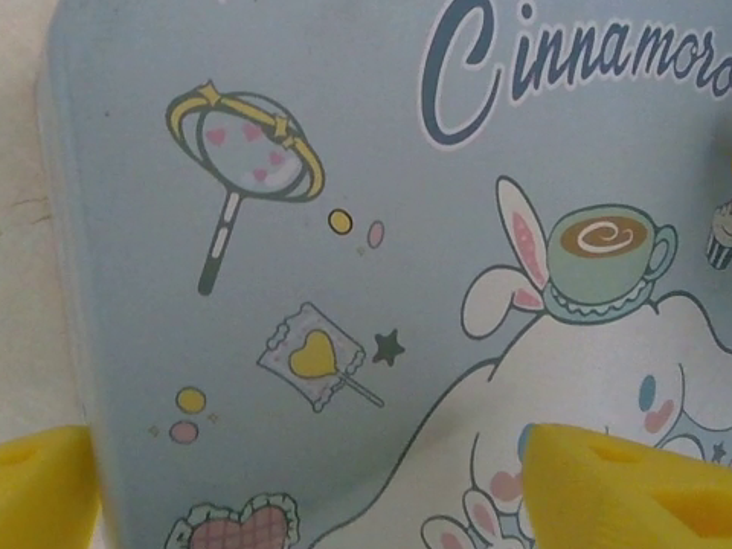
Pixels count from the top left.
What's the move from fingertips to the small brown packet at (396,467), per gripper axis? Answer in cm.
not found
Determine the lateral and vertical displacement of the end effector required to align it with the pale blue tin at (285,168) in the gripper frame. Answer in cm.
left by 0.4 centimetres and up by 4.5 centimetres
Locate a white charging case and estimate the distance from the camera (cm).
not found
